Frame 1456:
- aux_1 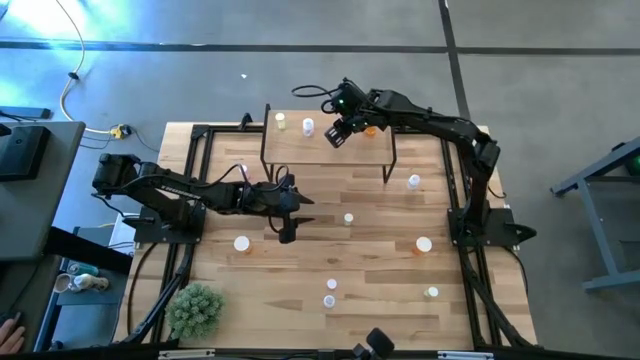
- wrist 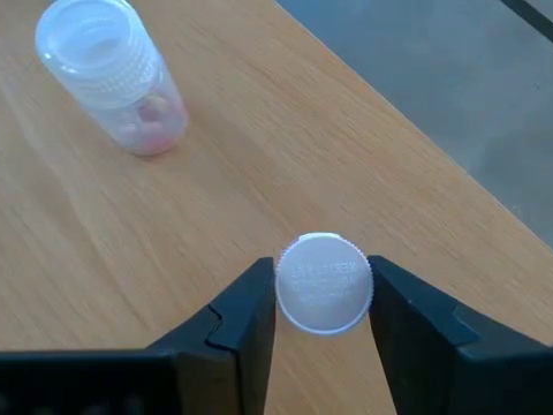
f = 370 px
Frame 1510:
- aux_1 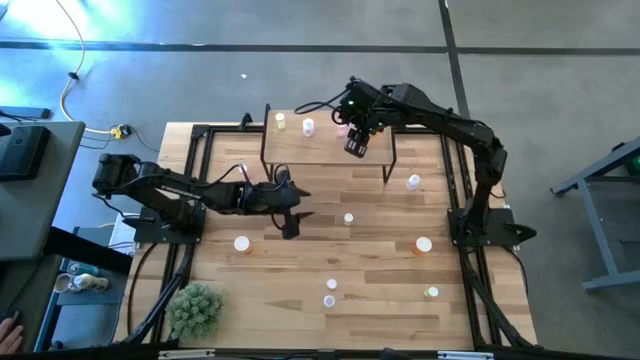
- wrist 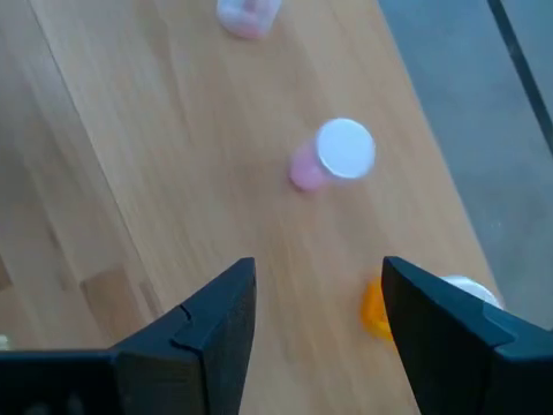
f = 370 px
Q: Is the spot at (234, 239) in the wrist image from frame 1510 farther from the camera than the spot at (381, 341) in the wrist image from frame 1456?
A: yes
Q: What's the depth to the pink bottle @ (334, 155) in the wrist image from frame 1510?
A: roughly 16.0 cm
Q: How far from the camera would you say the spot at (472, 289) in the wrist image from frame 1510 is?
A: roughly 16.3 cm
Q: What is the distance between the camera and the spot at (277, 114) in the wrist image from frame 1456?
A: roughly 17.2 cm
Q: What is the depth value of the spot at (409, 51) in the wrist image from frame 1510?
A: roughly 139.7 cm
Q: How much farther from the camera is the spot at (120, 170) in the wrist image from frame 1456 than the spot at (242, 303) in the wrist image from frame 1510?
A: 8.3 cm
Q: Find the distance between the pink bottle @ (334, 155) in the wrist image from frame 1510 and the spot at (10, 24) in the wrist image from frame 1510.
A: roughly 33.6 cm
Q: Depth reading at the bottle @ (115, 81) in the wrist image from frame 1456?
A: roughly 12.5 cm
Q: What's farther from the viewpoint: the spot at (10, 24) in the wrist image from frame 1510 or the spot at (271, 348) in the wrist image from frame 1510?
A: the spot at (10, 24) in the wrist image from frame 1510
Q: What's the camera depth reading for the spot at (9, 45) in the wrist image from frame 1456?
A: roughly 17.7 cm
